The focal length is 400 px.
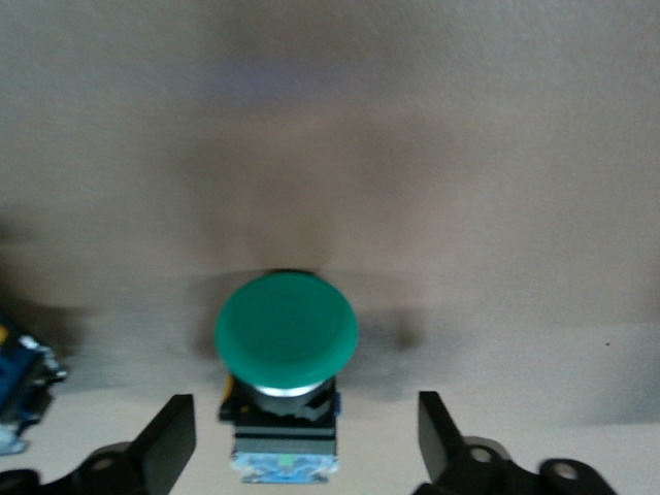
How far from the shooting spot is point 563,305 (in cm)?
13.6

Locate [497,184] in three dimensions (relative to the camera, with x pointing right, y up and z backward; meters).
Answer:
(0.044, 0.018, -0.107)

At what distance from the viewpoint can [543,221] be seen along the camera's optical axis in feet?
0.377

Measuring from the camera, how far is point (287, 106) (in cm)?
9.3

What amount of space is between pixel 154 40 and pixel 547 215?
0.109 metres

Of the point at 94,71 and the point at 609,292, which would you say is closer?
the point at 94,71

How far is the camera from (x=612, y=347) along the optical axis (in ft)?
0.492

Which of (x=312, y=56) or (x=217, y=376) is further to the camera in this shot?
(x=217, y=376)

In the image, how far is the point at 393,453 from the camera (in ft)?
0.629

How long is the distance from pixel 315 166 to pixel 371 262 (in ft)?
0.117

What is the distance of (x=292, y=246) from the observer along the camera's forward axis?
117 millimetres

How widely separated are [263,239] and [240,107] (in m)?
0.038

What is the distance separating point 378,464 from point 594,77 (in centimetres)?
18.5

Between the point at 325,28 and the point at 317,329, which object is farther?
the point at 317,329

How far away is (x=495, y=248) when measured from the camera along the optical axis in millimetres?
120

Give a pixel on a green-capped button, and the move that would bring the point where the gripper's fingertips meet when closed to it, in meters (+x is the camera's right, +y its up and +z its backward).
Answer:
(286, 328), offset (-0.002, 0.042, 0.057)

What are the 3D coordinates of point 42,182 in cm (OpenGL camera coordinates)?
(-7.5, 1.8, -10.2)

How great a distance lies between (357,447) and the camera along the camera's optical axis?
0.187 metres
